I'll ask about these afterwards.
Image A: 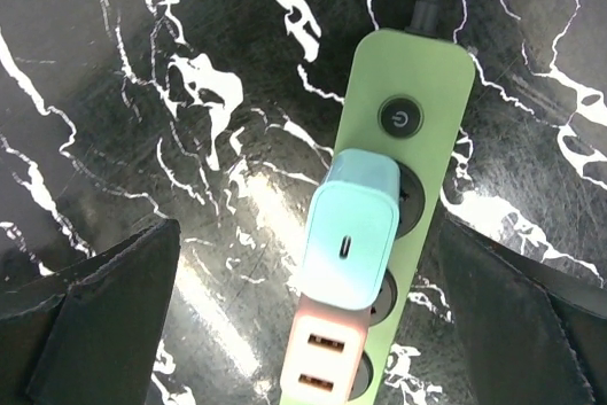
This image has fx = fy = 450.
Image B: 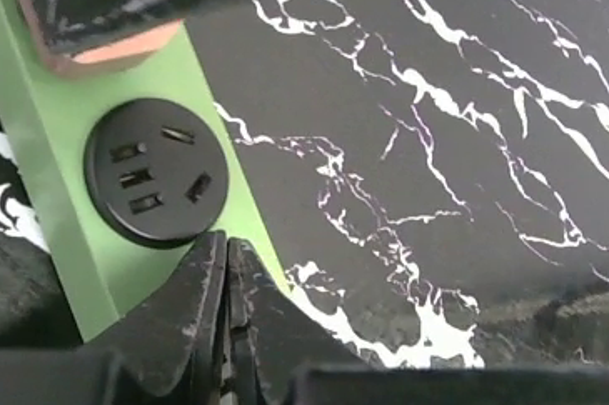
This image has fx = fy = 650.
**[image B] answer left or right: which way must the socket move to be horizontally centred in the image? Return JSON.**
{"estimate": "right"}

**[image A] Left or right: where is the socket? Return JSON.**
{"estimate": "right"}

